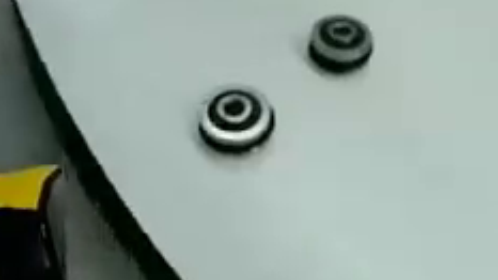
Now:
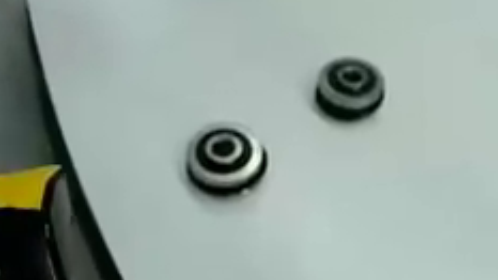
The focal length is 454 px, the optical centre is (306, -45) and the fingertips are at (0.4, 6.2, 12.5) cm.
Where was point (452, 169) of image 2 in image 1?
[444, 120]
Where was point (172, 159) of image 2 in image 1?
[184, 121]
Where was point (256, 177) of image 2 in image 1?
[266, 135]
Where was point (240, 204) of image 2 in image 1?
[252, 161]
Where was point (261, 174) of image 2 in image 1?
[270, 132]
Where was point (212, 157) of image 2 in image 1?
[224, 116]
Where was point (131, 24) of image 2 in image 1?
out of view
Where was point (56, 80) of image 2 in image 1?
[51, 59]
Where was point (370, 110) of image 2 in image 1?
[361, 61]
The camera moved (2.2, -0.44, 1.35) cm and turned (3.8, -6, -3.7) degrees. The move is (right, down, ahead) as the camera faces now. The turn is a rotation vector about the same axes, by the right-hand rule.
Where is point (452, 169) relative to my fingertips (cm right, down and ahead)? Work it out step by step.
In image 1: (444, 120)
Lens distortion: too large to triangulate
Depth ~ 23.6 cm
Right of the camera ~ 8.5 cm
Down from the camera ~ 12.6 cm
Offset = (right, down, depth) - fingertips = (8.5, 12.6, 23.6) - (0.4, 6.2, 12.5) = (8.1, 6.4, 11.1) cm
Between the fingers? no
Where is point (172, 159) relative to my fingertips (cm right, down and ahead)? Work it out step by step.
In image 1: (184, 121)
Lens distortion: too large to triangulate
Depth ~ 23.3 cm
Right of the camera ~ -7.7 cm
Down from the camera ~ 11.6 cm
Offset = (right, down, depth) - fingertips = (-7.7, 11.6, 23.3) - (0.4, 6.2, 12.5) = (-8.1, 5.4, 10.8) cm
Between the fingers? no
